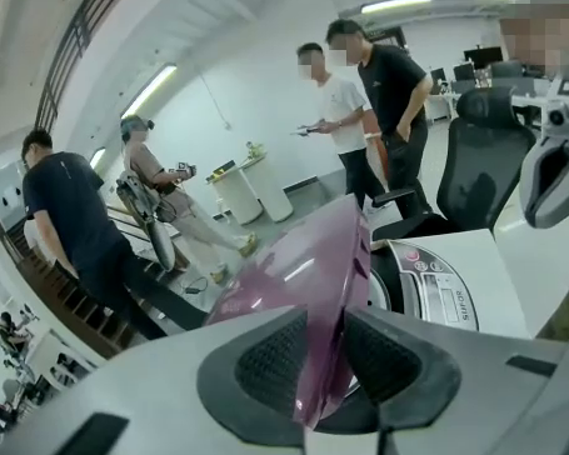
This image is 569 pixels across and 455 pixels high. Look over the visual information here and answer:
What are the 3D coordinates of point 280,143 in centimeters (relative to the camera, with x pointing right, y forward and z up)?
(-7.9, 251.8, 118.2)

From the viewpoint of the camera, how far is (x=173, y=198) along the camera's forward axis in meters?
1.389

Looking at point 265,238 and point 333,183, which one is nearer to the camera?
point 265,238

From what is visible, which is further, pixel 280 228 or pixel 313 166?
pixel 313 166

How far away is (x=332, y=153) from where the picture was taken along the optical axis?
2.449m

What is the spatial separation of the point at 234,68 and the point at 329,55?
123.6 centimetres

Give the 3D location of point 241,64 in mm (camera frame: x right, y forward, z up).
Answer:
(-643, 1980, 2082)

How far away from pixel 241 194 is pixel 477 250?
2332 mm

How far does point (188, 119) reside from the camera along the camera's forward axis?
8.308 feet

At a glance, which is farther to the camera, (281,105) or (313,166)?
(313,166)

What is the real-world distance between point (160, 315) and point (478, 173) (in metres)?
2.675

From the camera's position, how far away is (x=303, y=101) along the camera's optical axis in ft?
7.003

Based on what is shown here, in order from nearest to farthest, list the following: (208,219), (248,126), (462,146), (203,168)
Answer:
(462,146), (208,219), (248,126), (203,168)

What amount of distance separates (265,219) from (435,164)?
250.3 cm

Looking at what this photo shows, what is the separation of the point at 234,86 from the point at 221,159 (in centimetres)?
107.6

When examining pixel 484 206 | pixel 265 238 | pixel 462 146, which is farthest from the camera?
pixel 265 238

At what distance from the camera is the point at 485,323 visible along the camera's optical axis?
21.0cm

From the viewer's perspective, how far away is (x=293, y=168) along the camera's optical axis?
8.878ft

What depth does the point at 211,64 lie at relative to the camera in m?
2.025

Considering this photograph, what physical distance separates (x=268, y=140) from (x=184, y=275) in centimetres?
209.4

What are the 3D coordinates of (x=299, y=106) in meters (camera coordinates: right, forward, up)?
(0.146, 2.182, 1.569)

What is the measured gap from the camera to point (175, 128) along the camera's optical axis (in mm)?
2641

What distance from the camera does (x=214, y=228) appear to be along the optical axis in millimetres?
1642
